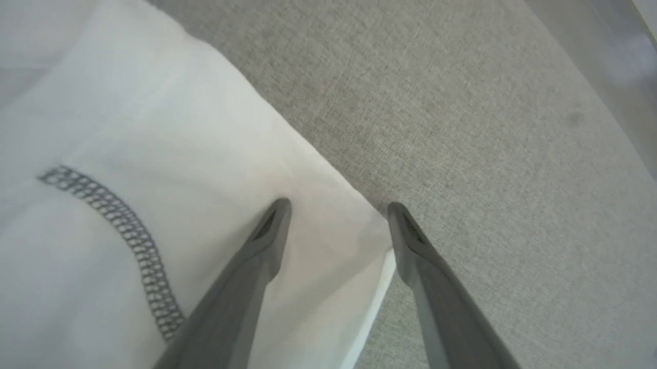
What's the depth of point (458, 209) in this frame? Tell me briefly.

Somewhere near 11.5 centimeters.

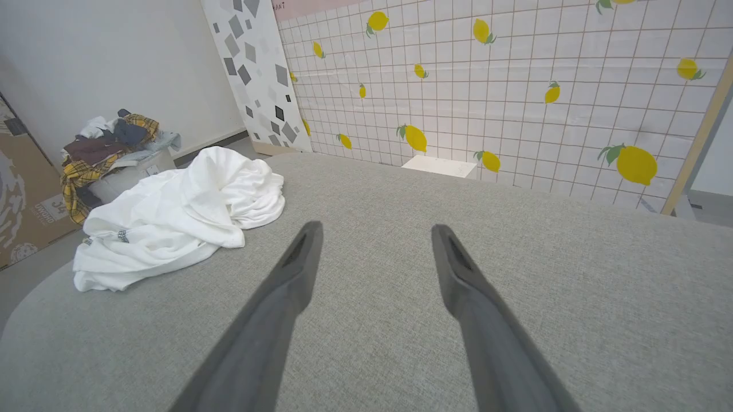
What's the depth of point (638, 294) in this frame? Tell me briefly.

Somewhere near 19.4 centimeters.

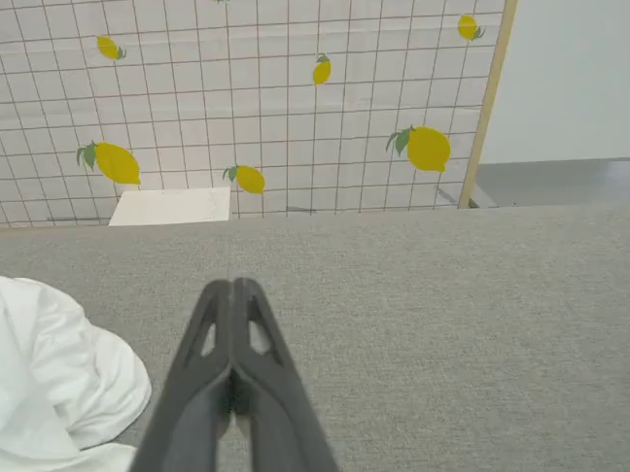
What's the depth of point (60, 102) in this frame? Tell me briefly.

Somewhere near 80.3 centimeters.

